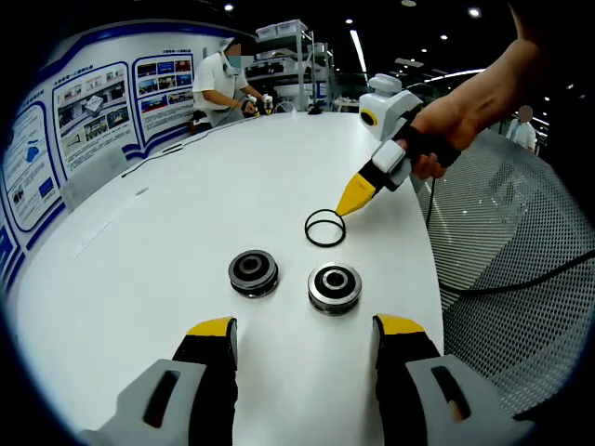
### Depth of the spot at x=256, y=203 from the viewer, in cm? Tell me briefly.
Maybe 27.9 centimeters.

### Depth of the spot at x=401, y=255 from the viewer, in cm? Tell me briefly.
Maybe 18.3 centimeters.

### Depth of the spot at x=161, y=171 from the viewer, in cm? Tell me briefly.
Maybe 49.9 centimeters.

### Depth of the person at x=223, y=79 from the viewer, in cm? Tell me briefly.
Maybe 111.8 centimeters.

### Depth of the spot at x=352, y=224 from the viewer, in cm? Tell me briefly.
Maybe 22.8 centimeters.

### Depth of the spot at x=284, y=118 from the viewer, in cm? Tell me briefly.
Maybe 116.6 centimeters.

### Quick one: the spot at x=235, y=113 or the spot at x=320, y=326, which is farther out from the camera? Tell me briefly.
Probably the spot at x=235, y=113.

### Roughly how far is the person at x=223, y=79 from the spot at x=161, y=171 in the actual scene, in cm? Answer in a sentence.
It's about 116.5 centimeters.

